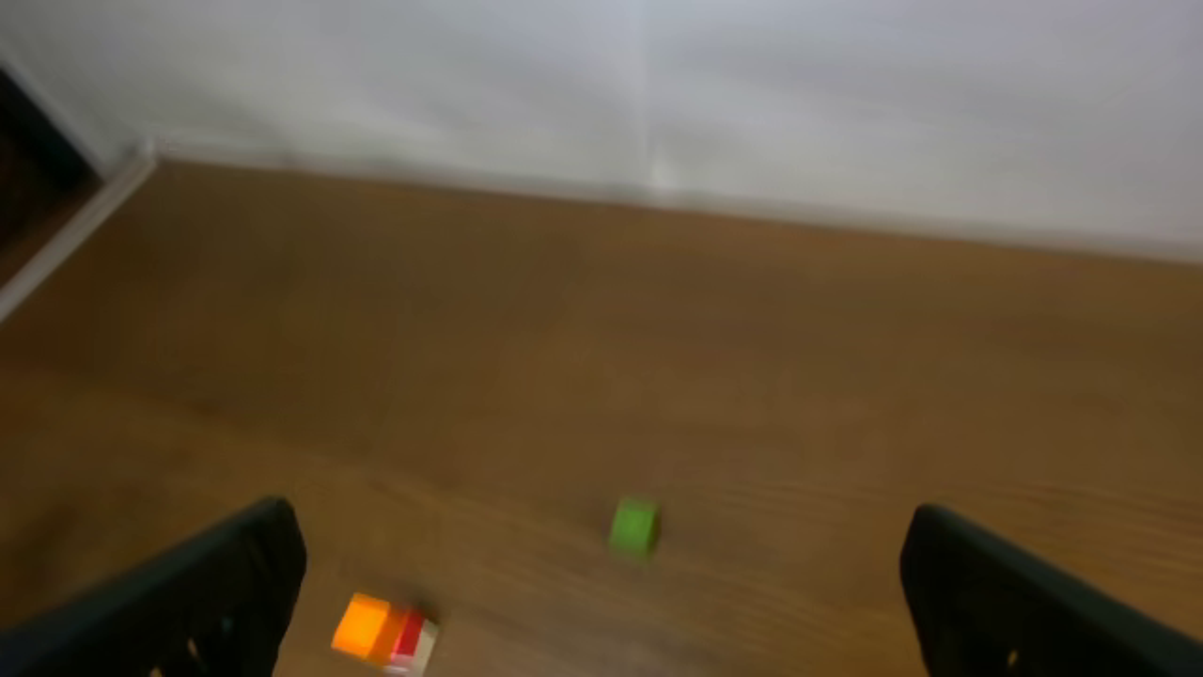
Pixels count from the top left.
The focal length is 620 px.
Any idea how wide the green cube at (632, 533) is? Roughly 3.1 centimeters.
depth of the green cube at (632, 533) Close to 42.3 centimeters.
